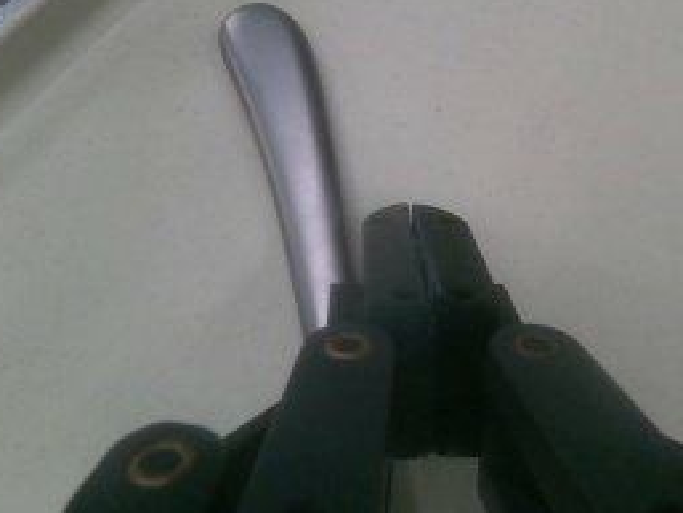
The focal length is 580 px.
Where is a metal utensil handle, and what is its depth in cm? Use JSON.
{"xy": [288, 126], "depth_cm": 12.2}
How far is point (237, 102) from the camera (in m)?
0.126
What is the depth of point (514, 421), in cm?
6.3
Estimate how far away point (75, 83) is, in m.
0.127
